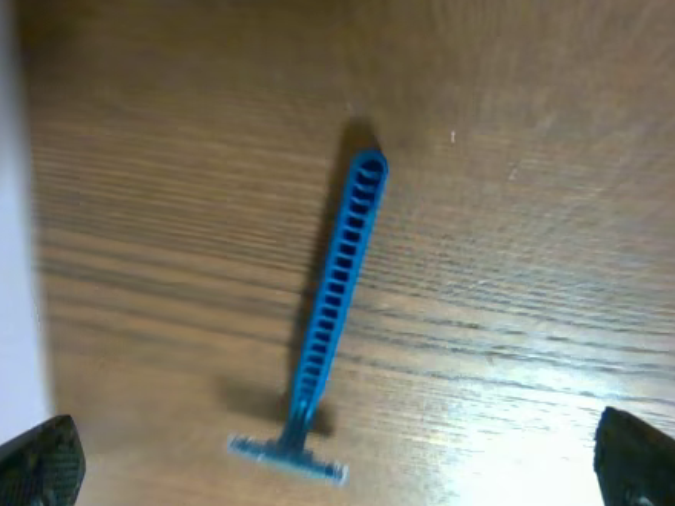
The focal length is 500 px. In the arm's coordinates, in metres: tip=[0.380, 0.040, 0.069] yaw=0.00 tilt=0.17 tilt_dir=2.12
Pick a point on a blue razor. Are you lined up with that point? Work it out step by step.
Blue razor: pixel (283, 453)
Where the gripper would land: (342, 305)
Error right in the picture ≈ -0.021 m
Error up in the picture ≈ -0.055 m
Picture right, in the arm's axes = (cos(yaw), sin(yaw)) = (cos(0.00), sin(0.00)) = (1.000, 0.000)
Picture up, in the arm's axes = (-sin(yaw), cos(yaw)) = (0.000, 1.000)
Move = error right * picture right + error up * picture up = -0.021 * (1.000, 0.000) + (-0.055) * (0.000, 1.000) = (-0.021, -0.055) m
New position = tip + move = (0.380, 0.040) + (-0.021, -0.055) = (0.359, -0.015) m
Distance to move = sqrt((-0.021)^2 + (-0.055)^2) = 0.059 m
Lined up (within 0.02 m)? 0.059 >= 0.02, so no
